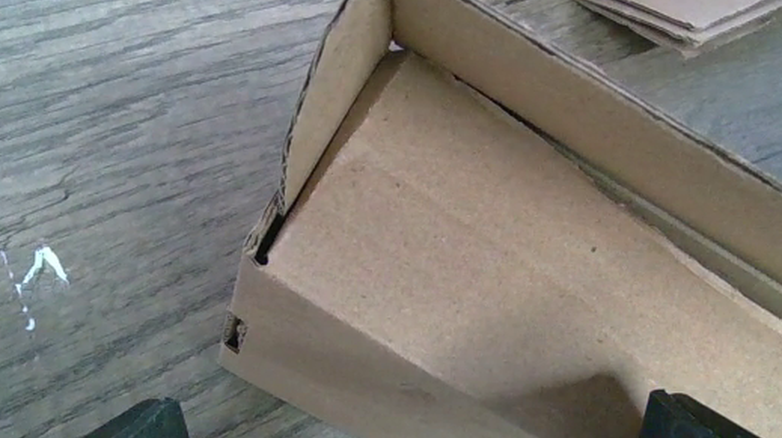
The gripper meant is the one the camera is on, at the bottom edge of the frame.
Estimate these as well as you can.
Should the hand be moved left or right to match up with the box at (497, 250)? right
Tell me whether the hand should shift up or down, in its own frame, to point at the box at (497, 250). up
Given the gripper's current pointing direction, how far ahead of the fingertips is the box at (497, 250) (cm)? 2.0 cm
